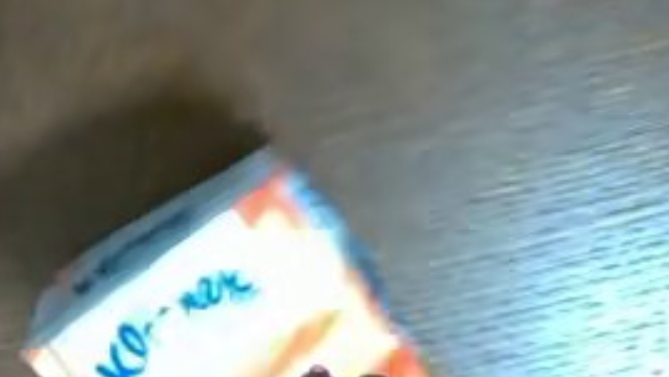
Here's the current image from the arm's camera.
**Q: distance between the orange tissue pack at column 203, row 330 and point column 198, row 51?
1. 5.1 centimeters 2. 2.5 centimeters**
1

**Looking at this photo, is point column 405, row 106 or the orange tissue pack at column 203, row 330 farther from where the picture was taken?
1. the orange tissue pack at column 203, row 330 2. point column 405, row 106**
2

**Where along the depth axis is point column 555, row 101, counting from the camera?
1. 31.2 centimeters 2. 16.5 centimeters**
2

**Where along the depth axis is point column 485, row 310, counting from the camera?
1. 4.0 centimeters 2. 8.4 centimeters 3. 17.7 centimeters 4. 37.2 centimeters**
3

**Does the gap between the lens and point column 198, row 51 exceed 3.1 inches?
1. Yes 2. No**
1

